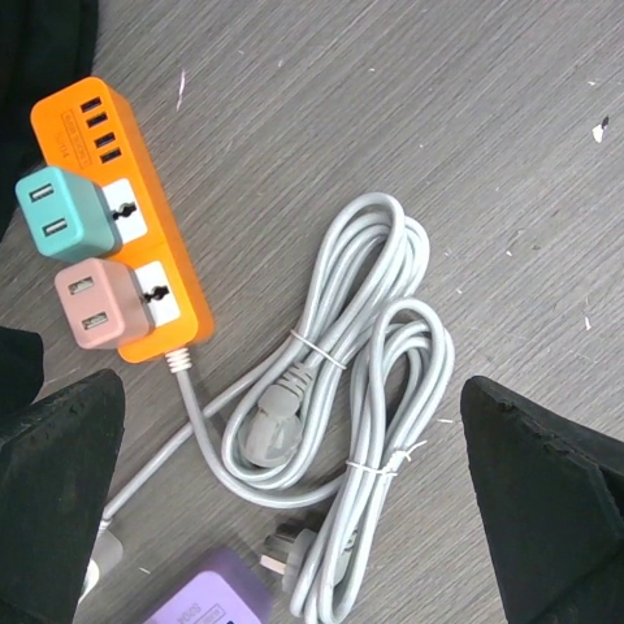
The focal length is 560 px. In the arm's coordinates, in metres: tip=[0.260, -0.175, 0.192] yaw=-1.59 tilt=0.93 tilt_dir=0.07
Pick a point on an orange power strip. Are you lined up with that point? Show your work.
Orange power strip: at (83, 117)
Where the gripper would land if lowered vertically: (330, 363)
Error right in the picture ≈ -0.136 m
Error up in the picture ≈ 0.135 m
Picture right, in the arm's axes = (cos(yaw), sin(yaw)) = (cos(-1.59), sin(-1.59)) = (-0.019, -1.000)
Picture up, in the arm's axes = (-sin(yaw), cos(yaw)) = (1.000, -0.019)
Move = error right × picture right + error up × picture up = -0.136 × (-0.019, -1.000) + 0.135 × (1.000, -0.019) = (0.138, 0.133) m
New position = tip + move = (0.260, -0.175) + (0.138, 0.133) = (0.398, -0.042) m
Distance to move = √(0.138² + 0.133²) = 0.192 m
Lined up (within 0.02 m)? 0.192 ≥ 0.02, so no
